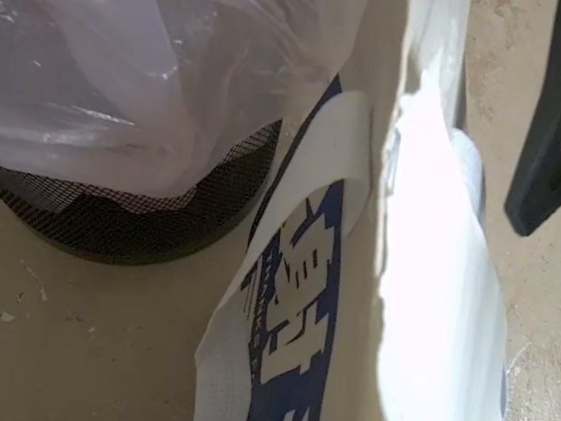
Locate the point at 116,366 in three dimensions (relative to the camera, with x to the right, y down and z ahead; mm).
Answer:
(-94, 87, 343)

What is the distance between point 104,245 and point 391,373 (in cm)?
30.1

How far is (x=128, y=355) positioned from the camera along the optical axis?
0.346m

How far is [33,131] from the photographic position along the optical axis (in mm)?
203

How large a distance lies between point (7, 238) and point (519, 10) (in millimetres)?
453

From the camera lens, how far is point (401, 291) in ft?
0.288

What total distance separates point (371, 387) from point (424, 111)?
0.047 meters

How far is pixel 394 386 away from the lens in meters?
0.082

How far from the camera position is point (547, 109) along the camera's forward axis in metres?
0.144

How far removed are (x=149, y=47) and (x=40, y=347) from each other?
0.238m

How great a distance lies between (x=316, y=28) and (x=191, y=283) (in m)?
0.223

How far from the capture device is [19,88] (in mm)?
185

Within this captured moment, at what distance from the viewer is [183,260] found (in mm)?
376

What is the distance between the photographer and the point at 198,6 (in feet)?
0.524

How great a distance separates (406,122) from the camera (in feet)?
0.322

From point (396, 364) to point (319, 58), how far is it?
4.90 inches

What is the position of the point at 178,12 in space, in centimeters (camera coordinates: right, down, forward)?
(-2.6, -4.9, 16.0)

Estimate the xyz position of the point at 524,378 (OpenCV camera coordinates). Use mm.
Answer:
(164, 105, 350)
